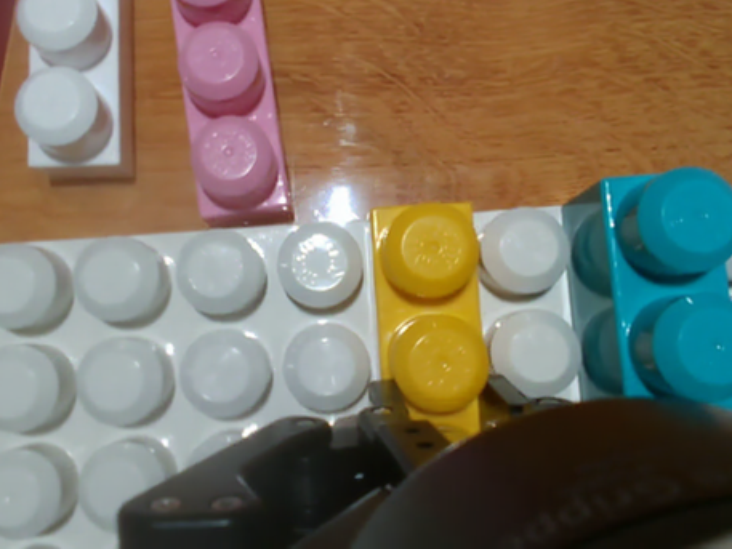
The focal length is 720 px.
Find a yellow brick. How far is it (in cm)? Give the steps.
Position in the image: (434, 359)
Edges: (378, 326), (479, 317)
Size in the image = sqrt((479 - 378)**2 + (326 - 317)**2) = 101 px
Physical size ~ 2.9 cm
Depth = focal length * physical size / size in the image = 720 * 2.9 / 101 = 20.7 cm
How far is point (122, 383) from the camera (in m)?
0.221
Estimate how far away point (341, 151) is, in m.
0.263
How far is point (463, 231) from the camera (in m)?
0.196
